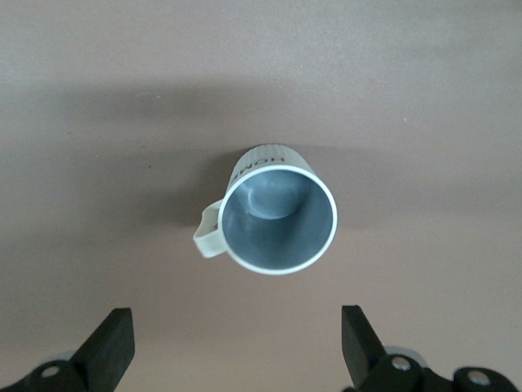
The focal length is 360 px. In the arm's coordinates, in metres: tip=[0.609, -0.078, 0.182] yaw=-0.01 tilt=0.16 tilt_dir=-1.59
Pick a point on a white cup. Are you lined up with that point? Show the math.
White cup: at (274, 218)
Spot straight below the gripper: (248, 191)
Offset right in the picture ≈ 0.024 m
Offset up in the picture ≈ -0.028 m
Picture right, in the arm's axes = (cos(yaw), sin(yaw)) = (cos(-0.01), sin(-0.01)) = (1.000, -0.010)
Picture up, in the arm's axes = (-sin(yaw), cos(yaw)) = (0.010, 1.000)
Move = offset right × picture right + offset up × picture up = 0.024 × (1.000, -0.010) + (-0.028) × (0.010, 1.000) = (0.024, -0.028) m
Goal = tip + move = (0.609, -0.078) + (0.024, -0.028) = (0.633, -0.106) m
Length of the move = √(0.024² + (-0.028)²) = 0.037 m
Lined up (within 0.02 m)? 0.037 ≥ 0.02, so no
